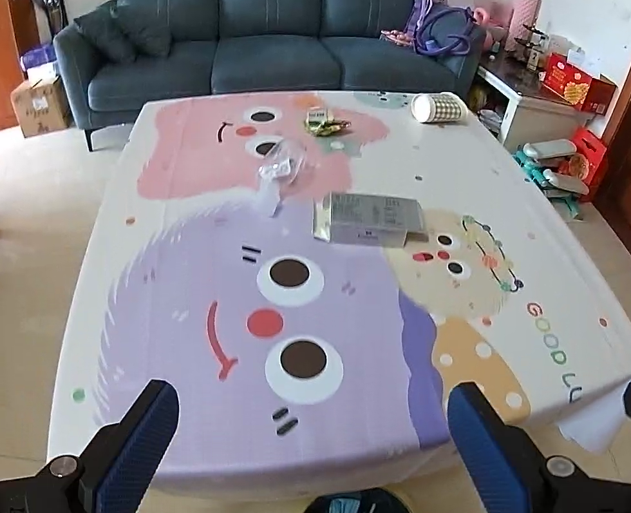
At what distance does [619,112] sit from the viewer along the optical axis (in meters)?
1.629

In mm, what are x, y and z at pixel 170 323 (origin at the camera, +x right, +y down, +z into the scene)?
(-149, 68, 382)

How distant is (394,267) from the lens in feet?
1.502

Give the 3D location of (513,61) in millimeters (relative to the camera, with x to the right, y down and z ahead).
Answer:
(1282, -1285, 2128)

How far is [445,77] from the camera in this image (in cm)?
186.0

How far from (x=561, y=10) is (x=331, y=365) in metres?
2.778

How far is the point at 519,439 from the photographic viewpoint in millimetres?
83

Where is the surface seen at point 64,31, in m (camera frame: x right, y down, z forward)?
(-1.217, -1.115, 1.412)

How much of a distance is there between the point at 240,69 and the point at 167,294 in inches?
63.03

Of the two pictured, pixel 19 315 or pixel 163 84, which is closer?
pixel 19 315

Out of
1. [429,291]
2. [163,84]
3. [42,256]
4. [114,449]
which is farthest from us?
[163,84]

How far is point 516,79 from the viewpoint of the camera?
1853 mm

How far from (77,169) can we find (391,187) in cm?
185.5

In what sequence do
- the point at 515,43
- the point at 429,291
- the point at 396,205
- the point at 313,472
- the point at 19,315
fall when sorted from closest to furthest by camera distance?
the point at 313,472 < the point at 429,291 < the point at 396,205 < the point at 19,315 < the point at 515,43

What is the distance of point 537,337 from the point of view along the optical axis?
39.5cm

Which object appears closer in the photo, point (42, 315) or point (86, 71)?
point (42, 315)

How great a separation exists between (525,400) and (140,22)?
7.107 ft

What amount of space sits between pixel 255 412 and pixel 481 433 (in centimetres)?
26.9

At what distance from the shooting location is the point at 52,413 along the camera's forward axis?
29.8cm

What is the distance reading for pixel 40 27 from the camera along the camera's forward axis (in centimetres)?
197.3

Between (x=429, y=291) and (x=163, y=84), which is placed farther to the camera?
(x=163, y=84)

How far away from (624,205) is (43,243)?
3.081 meters

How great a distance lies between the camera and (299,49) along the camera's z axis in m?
1.899
